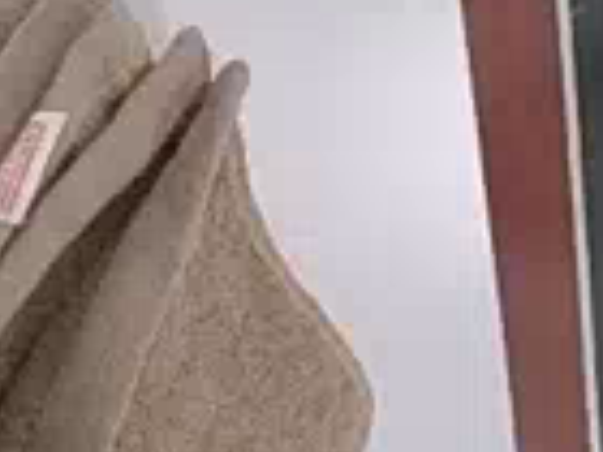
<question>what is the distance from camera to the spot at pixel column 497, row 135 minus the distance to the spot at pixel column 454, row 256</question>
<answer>2.07 m.</answer>
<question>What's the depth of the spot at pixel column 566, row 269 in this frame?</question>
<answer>3.04 m.</answer>
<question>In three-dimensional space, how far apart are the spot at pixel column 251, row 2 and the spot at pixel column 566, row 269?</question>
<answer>2.84 m.</answer>
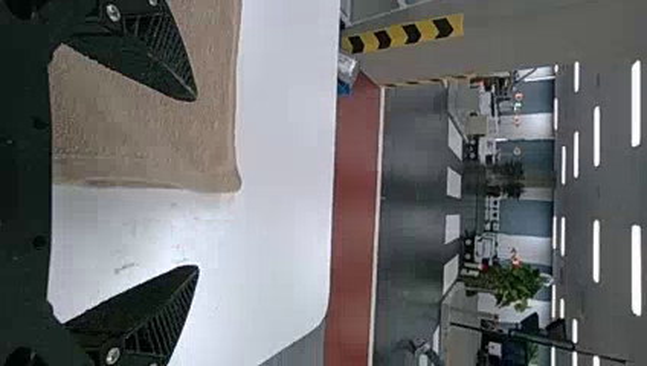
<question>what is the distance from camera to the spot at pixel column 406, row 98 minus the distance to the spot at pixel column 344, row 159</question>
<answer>1.46 m.</answer>
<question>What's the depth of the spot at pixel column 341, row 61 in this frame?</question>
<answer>2.09 m.</answer>
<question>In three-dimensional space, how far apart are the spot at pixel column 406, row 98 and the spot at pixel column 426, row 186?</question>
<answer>1.58 m.</answer>
